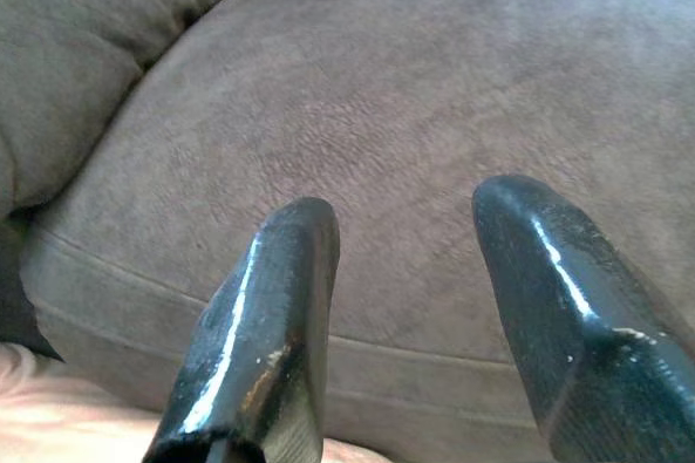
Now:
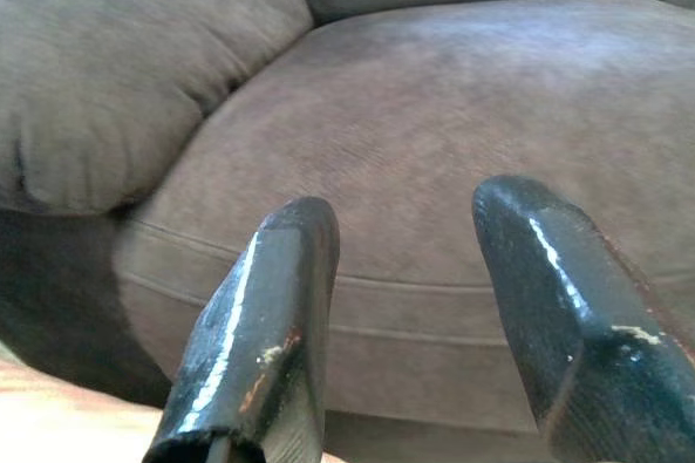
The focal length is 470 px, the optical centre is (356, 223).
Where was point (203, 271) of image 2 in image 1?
[134, 309]
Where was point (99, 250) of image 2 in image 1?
[0, 265]
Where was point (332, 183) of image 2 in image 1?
hidden
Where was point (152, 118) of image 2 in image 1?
[52, 88]
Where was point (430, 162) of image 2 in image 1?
[452, 177]
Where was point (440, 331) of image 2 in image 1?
[448, 406]
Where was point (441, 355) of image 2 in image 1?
[447, 429]
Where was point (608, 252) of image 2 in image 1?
on the gripper
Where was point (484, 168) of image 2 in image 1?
hidden
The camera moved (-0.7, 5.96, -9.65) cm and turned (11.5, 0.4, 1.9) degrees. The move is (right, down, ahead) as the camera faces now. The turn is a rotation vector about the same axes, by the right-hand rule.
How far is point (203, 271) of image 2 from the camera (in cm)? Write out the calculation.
In image 1: (134, 309)
Lens distortion: small
Without the rotation = (134, 309) rotated by (-11.5, -0.4, -1.9) degrees = (121, 420)
Disparity in y = 420 − 271 = 149 px
Pixels from centre = 420 − 223 = 197 px
Depth = (focal length × move down − pixels from centre × move ahead) / disparity = (470 × 5.96 − 197 × (-9.65)) / 149 = (2801.2 − (-1901.05)) / 149 = 4702.25 / 149 = 31.6 cm
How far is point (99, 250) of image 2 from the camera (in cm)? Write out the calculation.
In image 1: (0, 265)
Lens distortion: small
Without the rotation = (0, 265) rotated by (-11.5, -0.4, -1.9) degrees = (-17, 376)
Disparity in y = 376 − 250 = 126 px
Pixels from centre = 376 − 223 = 153 px
Depth = (focal length × move down − pixels from centre × move ahead) / disparity = (470 × 5.96 − 153 × (-9.65)) / 126 = (2801.2 − (-1476.45)) / 126 = 4277.65 / 126 = 33.9 cm
